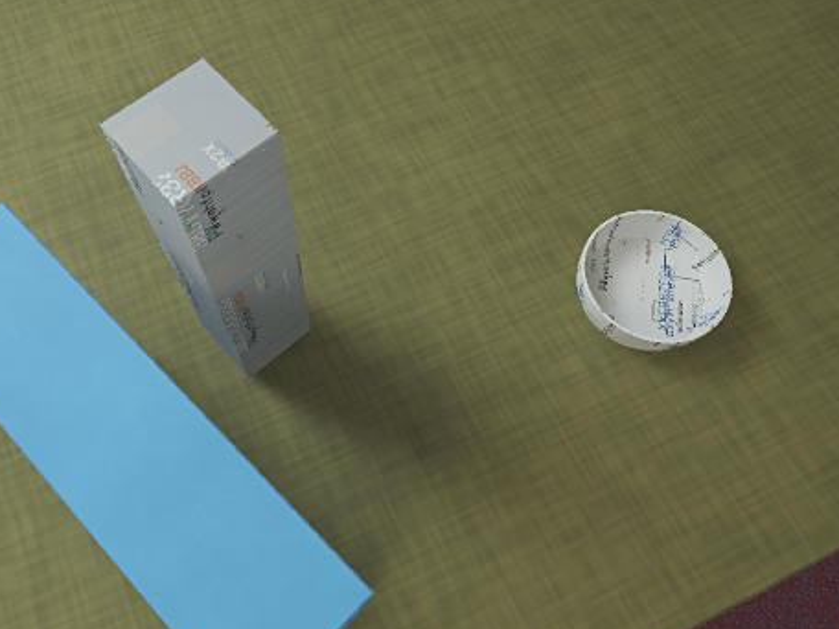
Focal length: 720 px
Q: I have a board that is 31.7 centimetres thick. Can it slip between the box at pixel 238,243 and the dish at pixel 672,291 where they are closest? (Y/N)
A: N.
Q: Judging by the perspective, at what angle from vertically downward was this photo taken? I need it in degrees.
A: 24°.
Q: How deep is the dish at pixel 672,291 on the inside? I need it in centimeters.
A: 2.4 centimetres.
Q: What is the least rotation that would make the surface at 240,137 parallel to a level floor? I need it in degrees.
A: 0°.
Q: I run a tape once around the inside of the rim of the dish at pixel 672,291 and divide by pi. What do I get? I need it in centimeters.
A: 8.6 centimetres.
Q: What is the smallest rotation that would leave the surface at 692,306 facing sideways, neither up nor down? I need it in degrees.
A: 89°.
